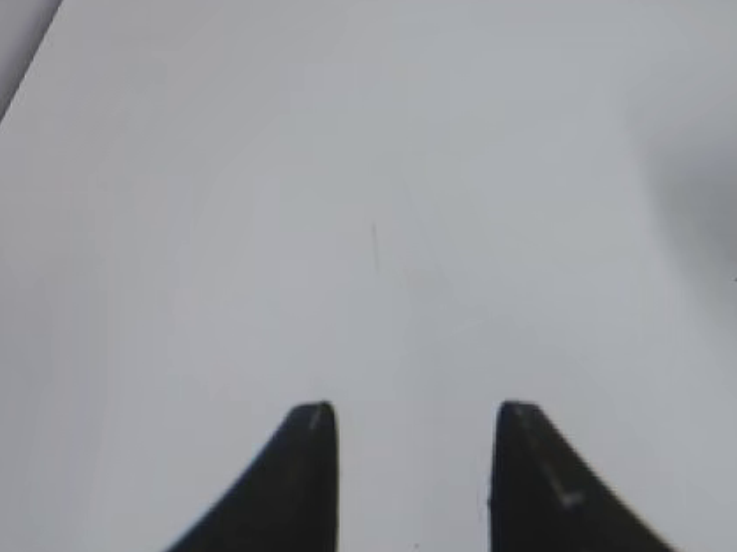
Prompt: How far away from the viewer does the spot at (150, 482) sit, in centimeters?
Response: 39 centimeters.

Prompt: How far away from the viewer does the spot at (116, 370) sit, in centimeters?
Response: 43 centimeters.

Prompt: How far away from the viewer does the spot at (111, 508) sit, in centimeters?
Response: 38 centimeters.

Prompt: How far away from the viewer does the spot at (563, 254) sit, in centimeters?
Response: 47 centimeters.

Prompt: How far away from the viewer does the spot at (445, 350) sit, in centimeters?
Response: 43 centimeters.

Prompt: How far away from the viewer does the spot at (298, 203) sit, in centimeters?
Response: 50 centimeters.

